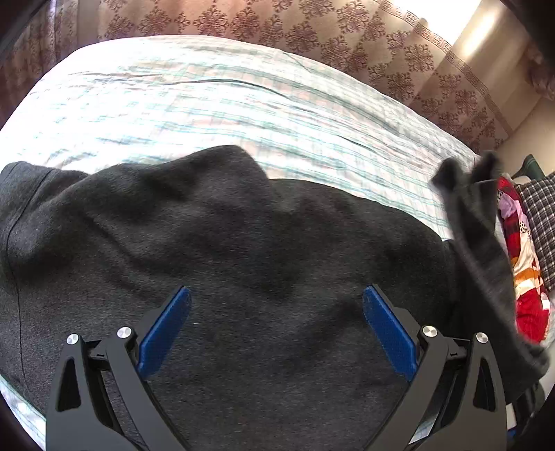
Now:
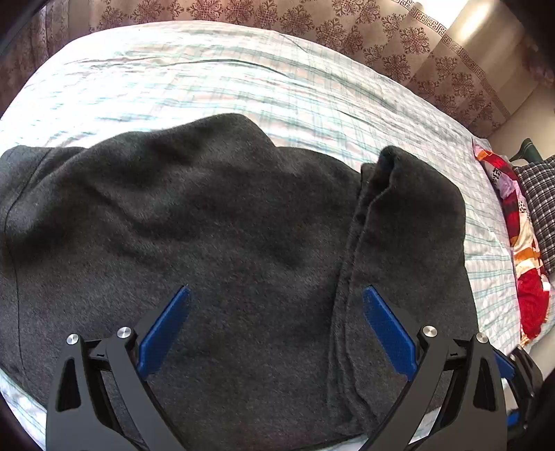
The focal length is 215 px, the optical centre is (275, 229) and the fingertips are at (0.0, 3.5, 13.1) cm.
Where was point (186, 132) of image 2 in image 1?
[181, 167]
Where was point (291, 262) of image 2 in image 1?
[283, 299]
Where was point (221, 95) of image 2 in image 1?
[221, 119]
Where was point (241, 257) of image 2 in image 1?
[233, 295]
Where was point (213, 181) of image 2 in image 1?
[207, 220]
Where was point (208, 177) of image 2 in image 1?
[202, 215]
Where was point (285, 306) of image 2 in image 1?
[276, 340]
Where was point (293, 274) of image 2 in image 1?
[285, 310]
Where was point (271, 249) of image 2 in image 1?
[263, 287]
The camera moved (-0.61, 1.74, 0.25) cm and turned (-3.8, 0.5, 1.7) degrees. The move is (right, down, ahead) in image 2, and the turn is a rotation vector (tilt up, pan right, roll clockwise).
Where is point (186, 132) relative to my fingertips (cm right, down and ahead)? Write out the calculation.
Match in image 1: (181, 167)
Lens distortion: too large to triangulate
Depth by eye ≈ 14.1 cm
Right of the camera ≈ -6.8 cm
Down from the camera ≈ -7.4 cm
Offset = (right, down, depth) - fingertips = (-6.8, -7.4, 14.1) - (0.0, 3.5, 13.1) = (-6.8, -10.9, 1.0) cm
Between the fingers? no
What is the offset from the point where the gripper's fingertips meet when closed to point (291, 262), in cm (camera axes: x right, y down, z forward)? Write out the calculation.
Match in image 1: (283, 299)
Lens distortion: too large to triangulate
Depth by eye ≈ 14.8 cm
Right of the camera = (x - centre x) * depth / focal length = (291 - 275) * 14.8 / 215 = 1.1 cm
Down from the camera = (y - centre y) * depth / focal length = (262 - 229) * 14.8 / 215 = 2.3 cm
Offset = (right, down, depth) - fingertips = (1.1, 2.3, 14.8) - (0.0, 3.5, 13.1) = (1.1, -1.2, 1.7) cm
Between the fingers? no
